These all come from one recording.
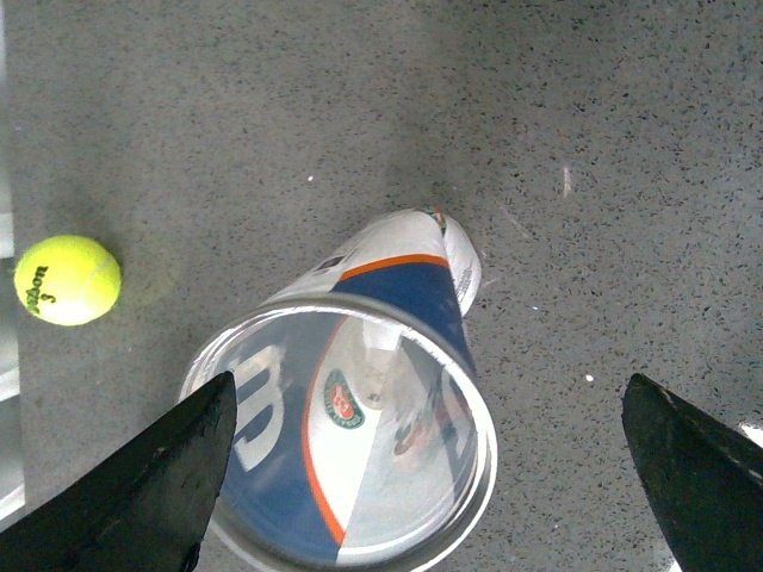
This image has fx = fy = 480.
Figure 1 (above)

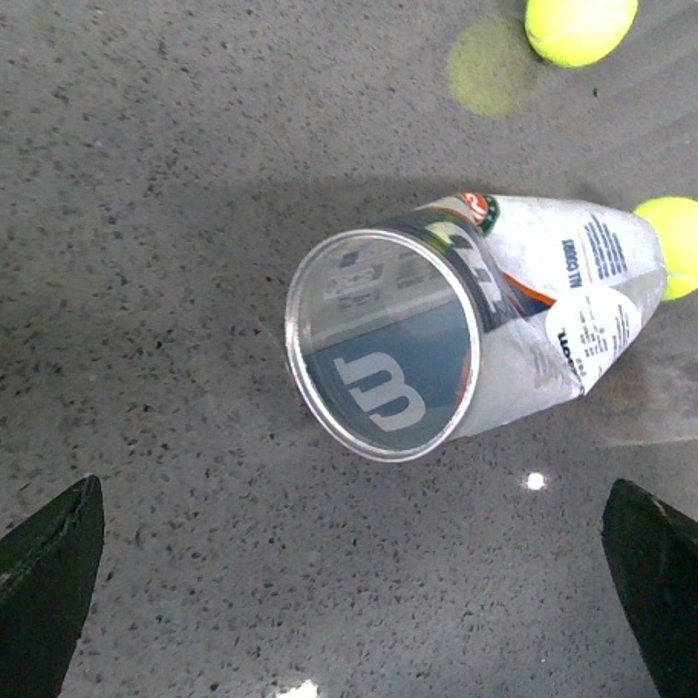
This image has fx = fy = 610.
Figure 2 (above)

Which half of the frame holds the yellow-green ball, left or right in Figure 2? Right
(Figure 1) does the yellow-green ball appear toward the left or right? Left
